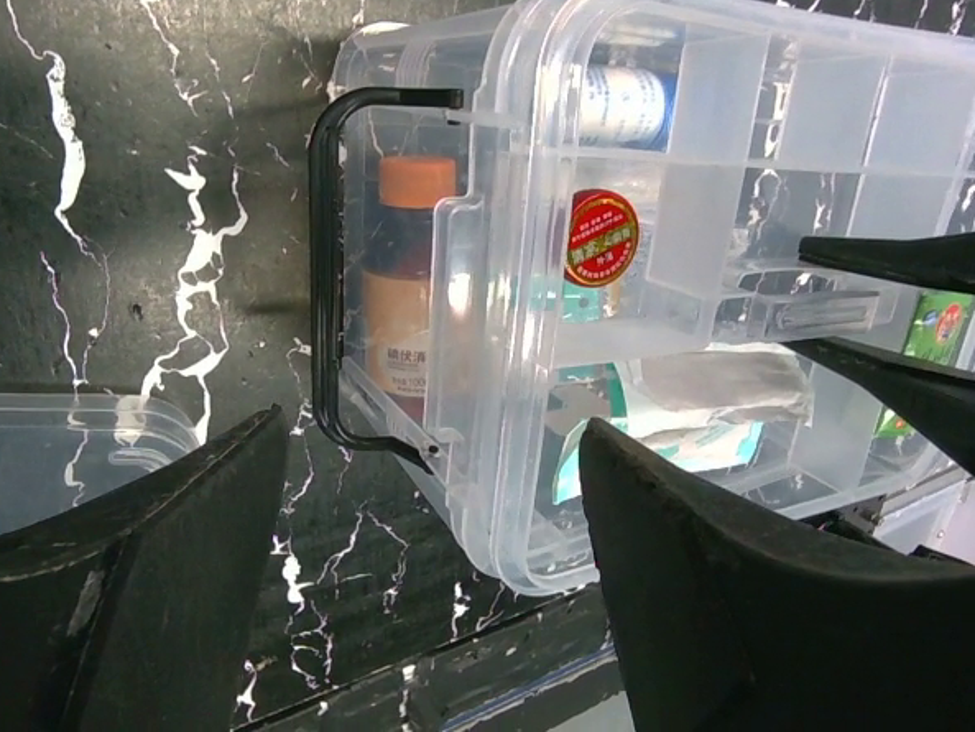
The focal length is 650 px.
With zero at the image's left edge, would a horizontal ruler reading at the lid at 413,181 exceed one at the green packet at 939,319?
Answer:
No
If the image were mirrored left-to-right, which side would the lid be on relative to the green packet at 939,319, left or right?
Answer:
Right
